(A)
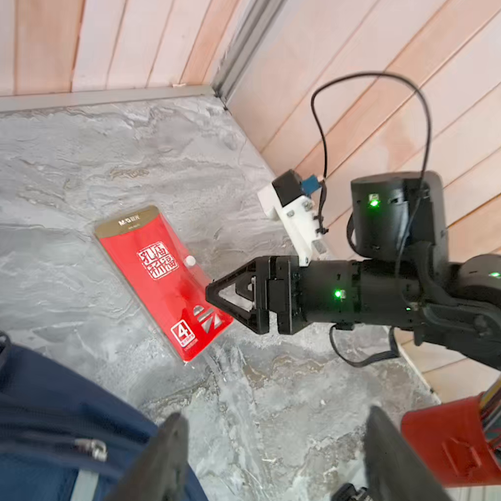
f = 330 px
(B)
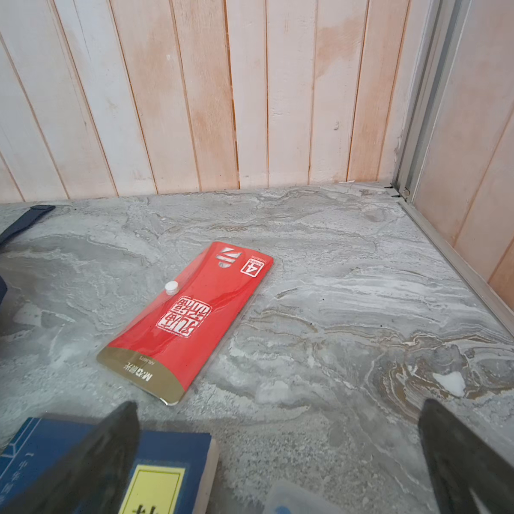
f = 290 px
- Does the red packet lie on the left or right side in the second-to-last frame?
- Left.
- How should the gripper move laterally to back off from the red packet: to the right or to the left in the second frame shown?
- Right.
